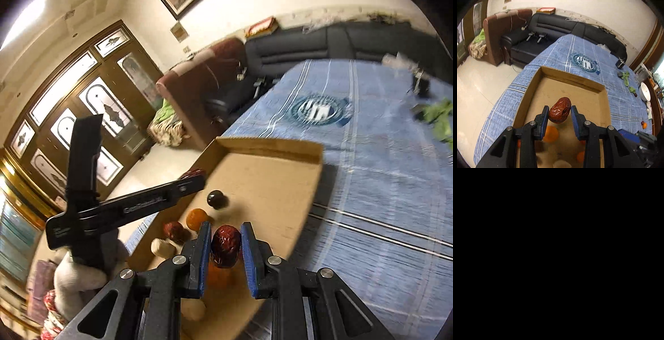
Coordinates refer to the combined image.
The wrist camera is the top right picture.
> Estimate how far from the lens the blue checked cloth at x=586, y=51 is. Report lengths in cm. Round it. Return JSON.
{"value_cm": 41}
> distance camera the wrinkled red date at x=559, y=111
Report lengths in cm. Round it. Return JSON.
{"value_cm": 10}
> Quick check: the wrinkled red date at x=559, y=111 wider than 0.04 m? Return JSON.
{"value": false}
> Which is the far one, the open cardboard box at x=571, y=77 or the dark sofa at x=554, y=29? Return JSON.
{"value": "dark sofa"}
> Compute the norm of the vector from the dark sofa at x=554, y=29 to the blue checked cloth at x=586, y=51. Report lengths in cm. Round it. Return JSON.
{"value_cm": 97}
